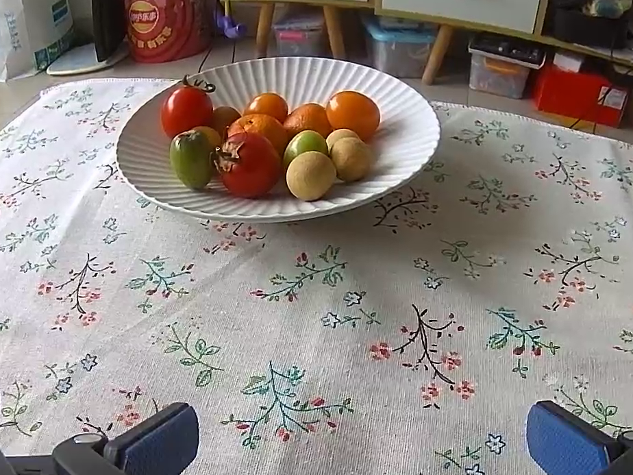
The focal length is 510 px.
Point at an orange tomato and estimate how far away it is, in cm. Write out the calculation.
Location: (353, 111)
Endpoints: (327, 104), (379, 123)
Size in the image = sqrt((379 - 327)^2 + (123 - 104)^2) = 55 px
Real size: about 3.7 cm
Depth = focal length * real size / size in the image = 510 * 3.7 / 55 = 34.3 cm
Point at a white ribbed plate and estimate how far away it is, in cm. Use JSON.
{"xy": [406, 142], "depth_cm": 31.5}
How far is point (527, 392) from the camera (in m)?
0.236
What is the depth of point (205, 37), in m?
1.292
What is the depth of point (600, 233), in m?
0.327
